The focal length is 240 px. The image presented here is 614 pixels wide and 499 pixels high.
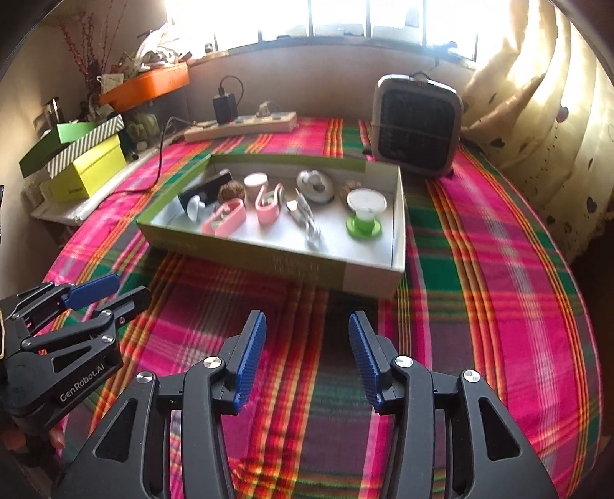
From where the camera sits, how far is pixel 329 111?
1.709ft

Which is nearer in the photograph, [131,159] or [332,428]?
[332,428]

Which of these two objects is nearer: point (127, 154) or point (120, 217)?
point (120, 217)

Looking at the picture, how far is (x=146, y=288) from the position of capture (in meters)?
0.145

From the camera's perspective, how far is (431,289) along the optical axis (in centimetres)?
16.6

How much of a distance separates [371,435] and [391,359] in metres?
0.068

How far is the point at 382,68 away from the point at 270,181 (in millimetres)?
439

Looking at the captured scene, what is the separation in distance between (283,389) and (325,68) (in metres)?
0.627

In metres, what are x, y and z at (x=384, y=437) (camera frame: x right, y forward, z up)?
(0.045, 0.100, -0.103)

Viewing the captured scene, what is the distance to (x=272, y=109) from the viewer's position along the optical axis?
461 mm

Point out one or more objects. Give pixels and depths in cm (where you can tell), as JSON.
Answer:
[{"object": "green-based white-topped spool", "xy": [364, 211], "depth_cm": 18.2}, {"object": "white cable", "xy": [307, 218]}, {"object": "small heater", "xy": [416, 126], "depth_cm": 23.5}]

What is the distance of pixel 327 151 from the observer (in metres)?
0.340

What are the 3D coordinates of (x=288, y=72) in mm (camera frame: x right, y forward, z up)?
(-43, 464, 468)

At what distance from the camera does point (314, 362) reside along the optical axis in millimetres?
137

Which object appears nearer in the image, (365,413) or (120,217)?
(365,413)

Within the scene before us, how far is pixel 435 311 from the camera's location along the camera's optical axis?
153 millimetres

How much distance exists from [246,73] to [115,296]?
61.2 cm

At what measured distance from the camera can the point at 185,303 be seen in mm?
169
